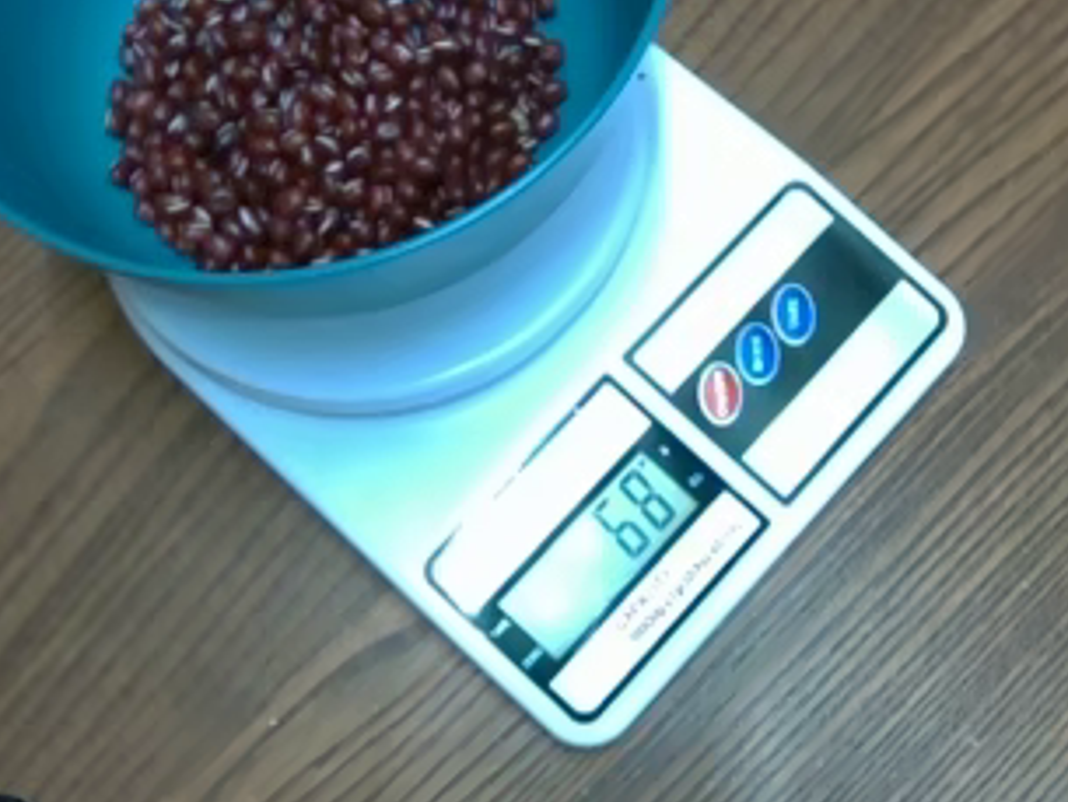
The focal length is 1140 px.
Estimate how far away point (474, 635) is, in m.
0.27
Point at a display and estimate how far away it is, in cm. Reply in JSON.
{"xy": [639, 513], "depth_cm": 28.0}
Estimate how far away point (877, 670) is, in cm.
28.7
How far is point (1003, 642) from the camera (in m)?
0.29
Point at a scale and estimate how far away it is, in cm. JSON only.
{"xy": [576, 436], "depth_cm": 28.2}
